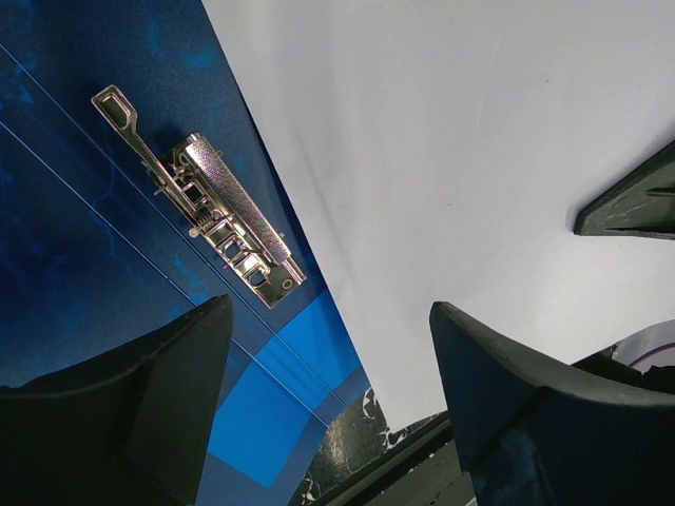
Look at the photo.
the spot at column 329, row 330 camera range: 27 cm
depth reading for the spot at column 411, row 30: 19 cm
sensor-to-spot at column 55, row 39 distance: 15 cm
shallower of the spot at column 60, row 167 and the spot at column 248, row 365: the spot at column 60, row 167
the spot at column 245, row 151 observed depth: 20 cm
